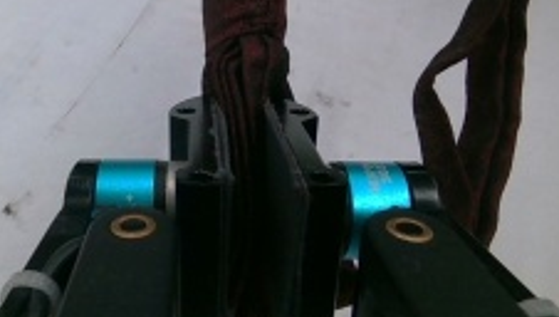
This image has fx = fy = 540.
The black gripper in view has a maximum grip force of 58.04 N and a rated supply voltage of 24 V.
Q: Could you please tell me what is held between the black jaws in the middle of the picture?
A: It is a gathered piece of dark reddish-brown cloth.
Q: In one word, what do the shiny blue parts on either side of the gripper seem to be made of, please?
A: Metal
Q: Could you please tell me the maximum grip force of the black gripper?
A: The gripper's maximum grip force is 58.04 N.
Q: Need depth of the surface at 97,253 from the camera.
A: ~62 mm
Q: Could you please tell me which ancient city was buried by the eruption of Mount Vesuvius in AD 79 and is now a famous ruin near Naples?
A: Pompeii
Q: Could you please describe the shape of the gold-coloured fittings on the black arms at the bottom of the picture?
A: They are round, like small rings.
